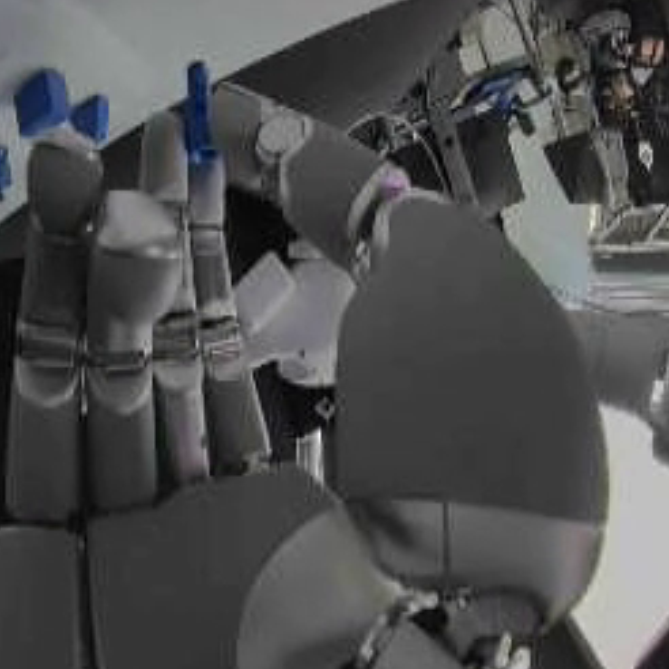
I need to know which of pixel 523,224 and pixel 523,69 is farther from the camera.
Pixel 523,224.
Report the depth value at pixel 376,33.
Around 24.9 cm.
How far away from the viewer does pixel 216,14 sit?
Around 13.5 cm.
